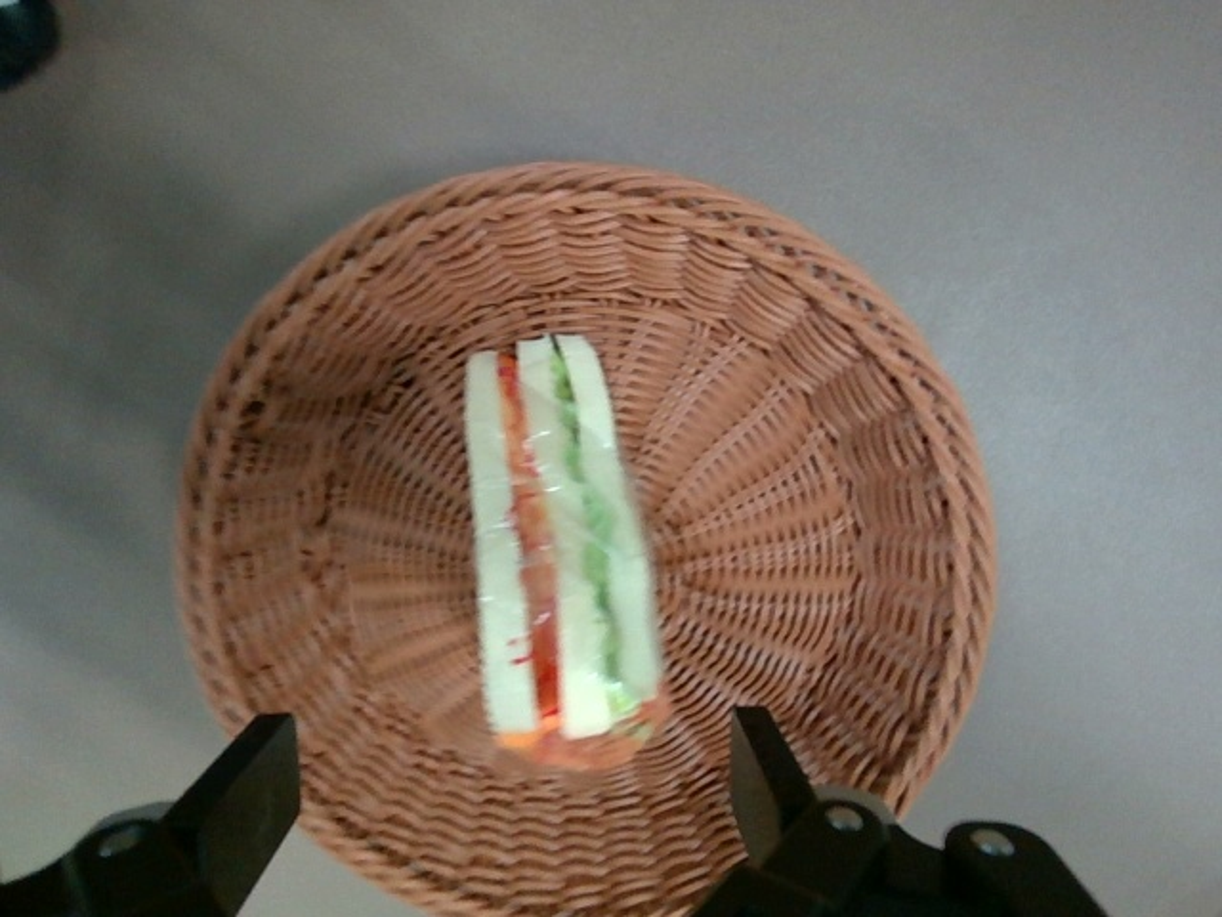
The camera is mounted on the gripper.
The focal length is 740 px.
the sandwich width: 5 cm.
more remote of the sandwich and the basket: The basket.
